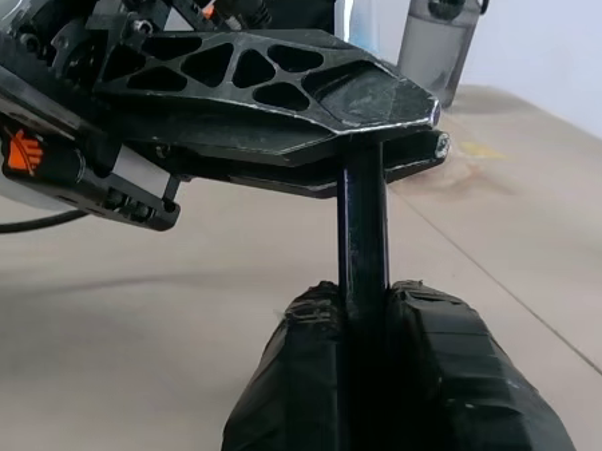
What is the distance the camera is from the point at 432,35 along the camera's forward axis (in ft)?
2.001

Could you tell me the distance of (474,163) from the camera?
0.483 metres

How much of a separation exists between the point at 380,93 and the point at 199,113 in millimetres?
34

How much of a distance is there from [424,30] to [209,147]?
0.570m

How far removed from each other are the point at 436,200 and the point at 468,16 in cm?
31.4

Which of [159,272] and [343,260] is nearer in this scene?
[343,260]

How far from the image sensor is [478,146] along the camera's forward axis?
1.733ft

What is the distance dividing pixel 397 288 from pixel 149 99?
6.0 cm

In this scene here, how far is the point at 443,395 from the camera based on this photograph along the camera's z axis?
0.060 meters

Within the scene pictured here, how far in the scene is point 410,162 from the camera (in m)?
0.111

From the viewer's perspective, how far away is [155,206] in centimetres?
12.8

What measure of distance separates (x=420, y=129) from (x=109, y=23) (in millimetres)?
73

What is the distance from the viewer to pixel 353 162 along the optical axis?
93 millimetres

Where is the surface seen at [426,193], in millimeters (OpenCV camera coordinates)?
(99, -25, 420)

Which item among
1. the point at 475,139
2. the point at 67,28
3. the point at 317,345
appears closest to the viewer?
the point at 317,345

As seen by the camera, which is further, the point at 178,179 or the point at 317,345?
the point at 178,179

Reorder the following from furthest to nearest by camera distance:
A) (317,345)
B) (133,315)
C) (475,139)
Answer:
(475,139) → (133,315) → (317,345)

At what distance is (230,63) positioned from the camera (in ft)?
0.327

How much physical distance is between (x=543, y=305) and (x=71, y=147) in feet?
0.907

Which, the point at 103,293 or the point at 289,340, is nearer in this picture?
the point at 289,340

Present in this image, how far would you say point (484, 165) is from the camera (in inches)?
19.11

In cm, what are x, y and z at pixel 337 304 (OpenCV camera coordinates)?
(0.6, 1.3, 8.4)

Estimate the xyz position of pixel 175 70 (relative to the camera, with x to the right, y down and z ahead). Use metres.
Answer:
(-0.024, -0.030, 0.104)
